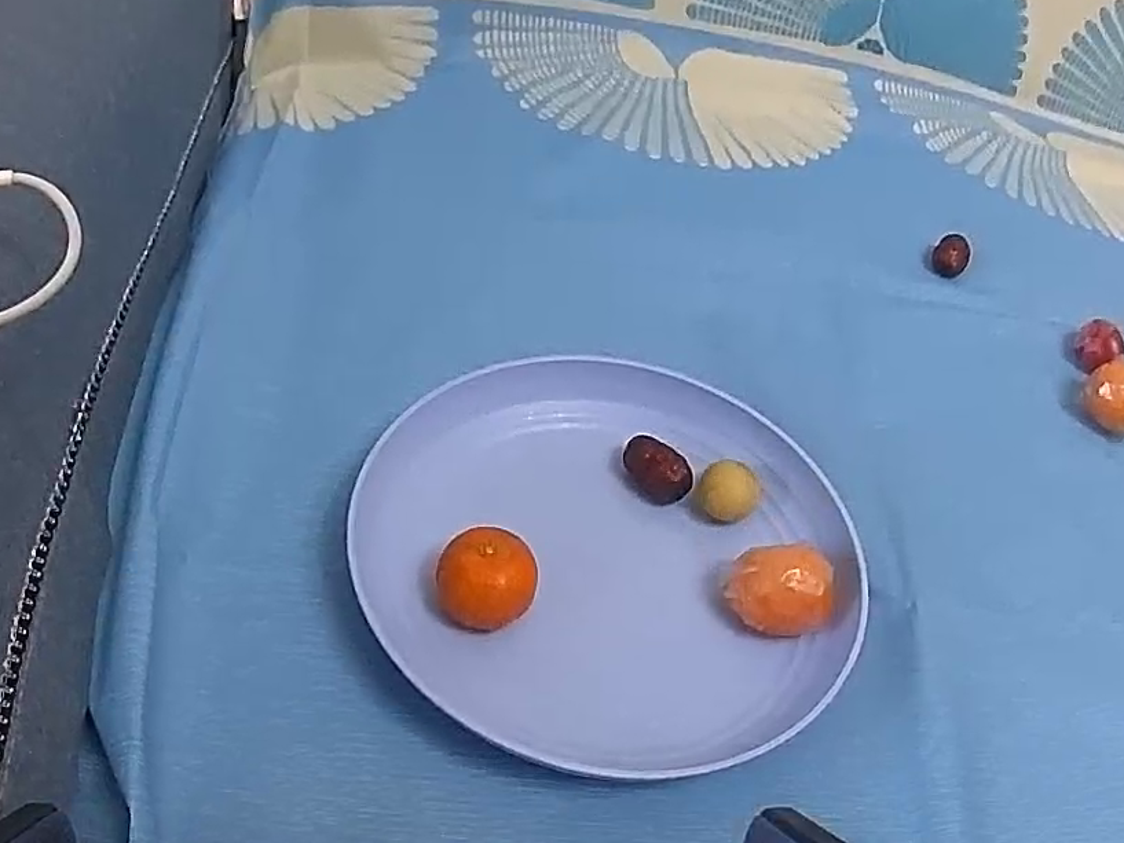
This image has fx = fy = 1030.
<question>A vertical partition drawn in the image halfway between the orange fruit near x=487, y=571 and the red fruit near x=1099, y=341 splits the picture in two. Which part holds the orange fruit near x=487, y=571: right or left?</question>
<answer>left</answer>
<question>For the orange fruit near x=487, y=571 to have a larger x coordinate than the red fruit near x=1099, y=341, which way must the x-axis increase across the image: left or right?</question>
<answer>left</answer>
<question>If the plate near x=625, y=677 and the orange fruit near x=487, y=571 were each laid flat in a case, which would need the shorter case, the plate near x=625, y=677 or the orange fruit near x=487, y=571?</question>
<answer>the orange fruit</answer>
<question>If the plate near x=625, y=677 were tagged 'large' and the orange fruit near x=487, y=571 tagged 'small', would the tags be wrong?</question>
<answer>no</answer>
